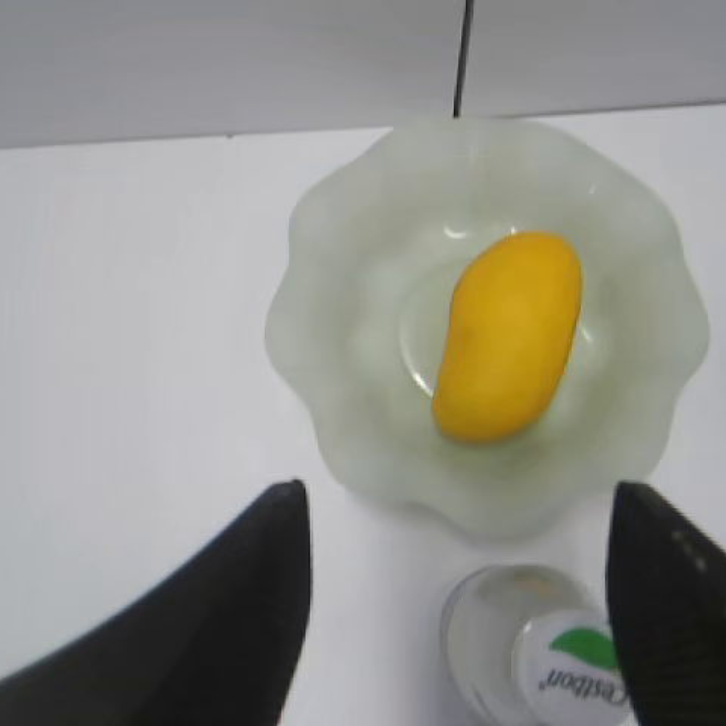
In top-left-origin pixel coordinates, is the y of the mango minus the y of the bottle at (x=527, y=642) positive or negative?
negative

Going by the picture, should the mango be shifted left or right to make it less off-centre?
left

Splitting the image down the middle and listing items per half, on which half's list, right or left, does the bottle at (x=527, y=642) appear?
right

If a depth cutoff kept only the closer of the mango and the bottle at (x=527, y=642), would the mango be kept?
no

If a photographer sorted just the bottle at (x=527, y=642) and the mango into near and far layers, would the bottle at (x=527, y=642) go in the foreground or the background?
the foreground

